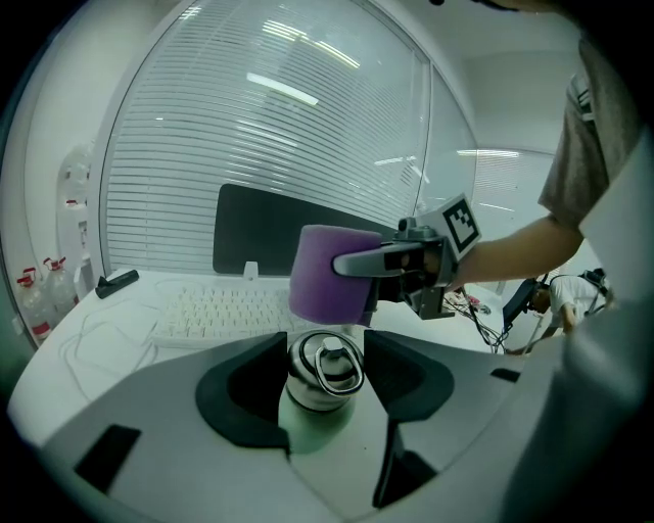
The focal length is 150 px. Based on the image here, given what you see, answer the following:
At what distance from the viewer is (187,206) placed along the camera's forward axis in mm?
314

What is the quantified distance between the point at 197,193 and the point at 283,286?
14.02 inches

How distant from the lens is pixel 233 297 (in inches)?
10.69

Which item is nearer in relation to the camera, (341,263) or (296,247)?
(341,263)

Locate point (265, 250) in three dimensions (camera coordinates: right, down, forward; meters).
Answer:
(-0.180, -0.027, 0.427)

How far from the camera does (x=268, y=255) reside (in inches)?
17.20

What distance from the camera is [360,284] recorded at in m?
0.171

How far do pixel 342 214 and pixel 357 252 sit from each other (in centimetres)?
36.4

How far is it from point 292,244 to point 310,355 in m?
0.392

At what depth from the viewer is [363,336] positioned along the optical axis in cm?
31.0

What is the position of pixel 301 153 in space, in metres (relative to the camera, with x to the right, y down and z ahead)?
(-0.079, -0.331, 0.421)

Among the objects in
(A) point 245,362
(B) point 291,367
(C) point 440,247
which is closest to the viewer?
(A) point 245,362

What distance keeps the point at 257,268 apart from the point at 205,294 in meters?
0.186

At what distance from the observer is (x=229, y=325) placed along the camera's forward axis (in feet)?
0.694

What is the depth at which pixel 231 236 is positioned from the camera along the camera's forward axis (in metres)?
0.366

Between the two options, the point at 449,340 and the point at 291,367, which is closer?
the point at 291,367

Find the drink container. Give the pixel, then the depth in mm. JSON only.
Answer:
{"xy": [322, 370], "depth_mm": 86}

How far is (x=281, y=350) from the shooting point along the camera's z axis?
0.266 ft
